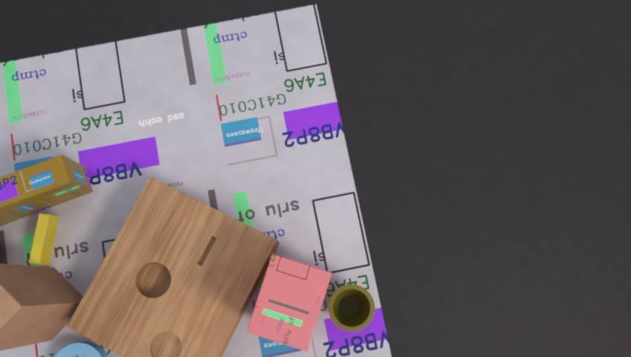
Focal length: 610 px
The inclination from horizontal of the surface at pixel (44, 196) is 90 degrees.
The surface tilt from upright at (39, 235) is 90 degrees.
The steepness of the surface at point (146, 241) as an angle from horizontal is 0 degrees.
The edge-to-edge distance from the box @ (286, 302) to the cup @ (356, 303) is 0.3 in.
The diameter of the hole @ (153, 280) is 1.5 in.
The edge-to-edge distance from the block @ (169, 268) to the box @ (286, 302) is 0.4 in.
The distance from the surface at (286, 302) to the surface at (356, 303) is 5.9 in.
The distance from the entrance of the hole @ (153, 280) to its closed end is 0.8 in.
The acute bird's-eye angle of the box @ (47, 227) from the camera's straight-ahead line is 7 degrees.
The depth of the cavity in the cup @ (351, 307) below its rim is 2.0 in.
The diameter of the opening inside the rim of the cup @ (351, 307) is 1.5 in.
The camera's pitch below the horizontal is 80 degrees.
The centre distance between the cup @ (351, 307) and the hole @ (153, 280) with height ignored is 8.5 in.
